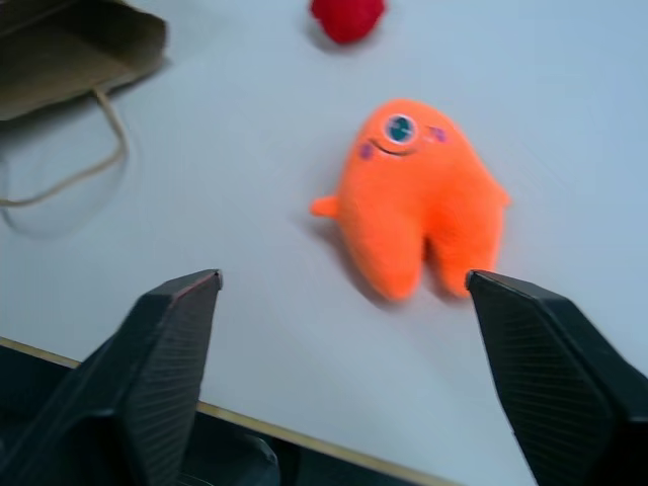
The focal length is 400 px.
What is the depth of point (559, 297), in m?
0.08
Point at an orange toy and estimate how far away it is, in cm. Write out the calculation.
Pixel: (415, 184)
Opposite edges: (353, 259), (477, 156)
Span in the image = √((477 - 353)² + (259 - 156)²) = 161 px
Real span ≈ 8.3 cm
Depth = focal length · real span / span in the image = 400 · 8.3 / 161 = 20.6 cm
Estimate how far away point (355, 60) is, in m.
0.30
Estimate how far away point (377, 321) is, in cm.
21.7
